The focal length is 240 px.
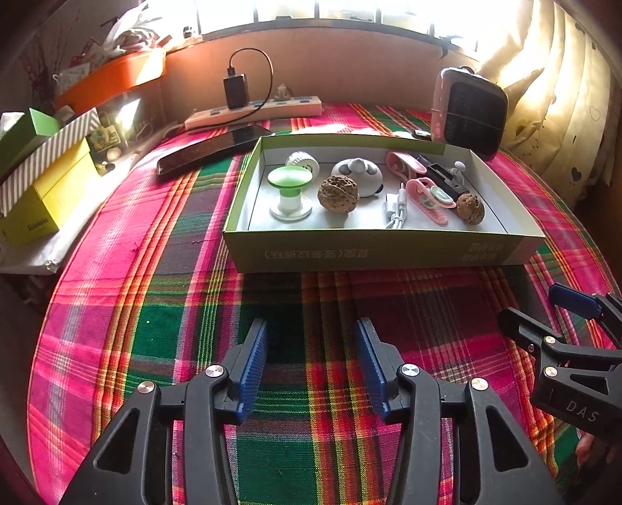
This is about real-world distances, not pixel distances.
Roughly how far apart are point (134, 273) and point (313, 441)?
0.568 ft

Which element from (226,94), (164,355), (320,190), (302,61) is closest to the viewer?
(164,355)

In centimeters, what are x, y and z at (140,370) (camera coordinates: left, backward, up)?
(10.3, -10.7, -6.4)

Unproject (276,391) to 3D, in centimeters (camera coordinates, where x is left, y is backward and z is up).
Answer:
(1.7, -10.7, -6.3)

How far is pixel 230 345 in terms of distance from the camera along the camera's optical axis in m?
0.122

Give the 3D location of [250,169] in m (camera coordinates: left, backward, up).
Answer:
(0.049, -0.179, 0.076)

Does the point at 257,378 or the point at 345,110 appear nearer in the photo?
the point at 257,378

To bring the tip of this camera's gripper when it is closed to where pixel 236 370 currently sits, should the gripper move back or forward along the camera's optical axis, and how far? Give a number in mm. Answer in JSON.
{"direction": "back", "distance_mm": 51}

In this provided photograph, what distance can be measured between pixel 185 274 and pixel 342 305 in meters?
0.109

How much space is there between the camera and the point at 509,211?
6.60 inches

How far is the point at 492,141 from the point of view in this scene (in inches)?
9.41

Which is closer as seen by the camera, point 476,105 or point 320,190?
point 320,190

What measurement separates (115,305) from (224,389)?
134mm

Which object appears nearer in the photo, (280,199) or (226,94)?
(280,199)

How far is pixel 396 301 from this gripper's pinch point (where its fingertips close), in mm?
54

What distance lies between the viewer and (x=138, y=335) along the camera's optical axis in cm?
12.2

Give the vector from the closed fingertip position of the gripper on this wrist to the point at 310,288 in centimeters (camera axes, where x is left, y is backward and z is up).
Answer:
(0.0, -1.4, 2.0)

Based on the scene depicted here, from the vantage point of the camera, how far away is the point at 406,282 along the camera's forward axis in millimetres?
146

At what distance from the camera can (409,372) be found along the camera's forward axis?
74mm

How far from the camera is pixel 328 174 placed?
0.222 metres

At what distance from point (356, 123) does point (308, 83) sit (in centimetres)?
22.1

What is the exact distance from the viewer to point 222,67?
389 millimetres

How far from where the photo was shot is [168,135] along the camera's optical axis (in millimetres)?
375

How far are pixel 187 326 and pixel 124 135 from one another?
18.69 inches

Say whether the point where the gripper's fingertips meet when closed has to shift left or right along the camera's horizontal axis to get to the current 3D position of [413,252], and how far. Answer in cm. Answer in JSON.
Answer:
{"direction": "right", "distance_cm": 6.1}

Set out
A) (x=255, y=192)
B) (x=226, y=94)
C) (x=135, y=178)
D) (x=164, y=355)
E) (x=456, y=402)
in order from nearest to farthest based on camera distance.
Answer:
(x=456, y=402) < (x=164, y=355) < (x=255, y=192) < (x=135, y=178) < (x=226, y=94)
